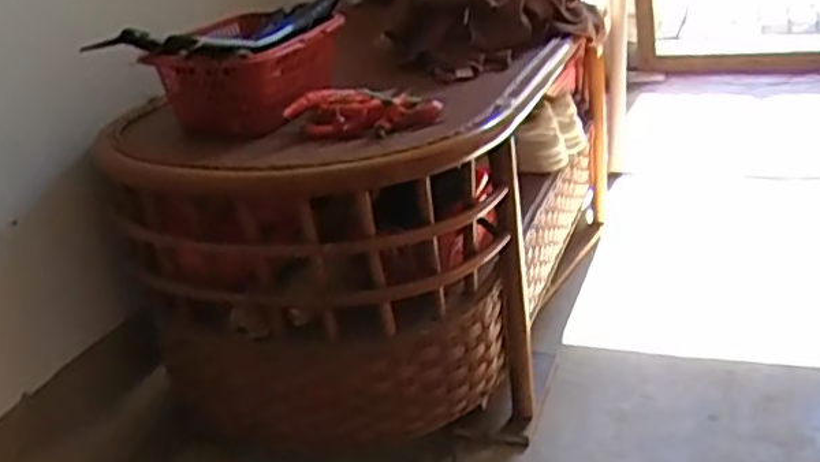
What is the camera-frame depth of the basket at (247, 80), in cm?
114.0
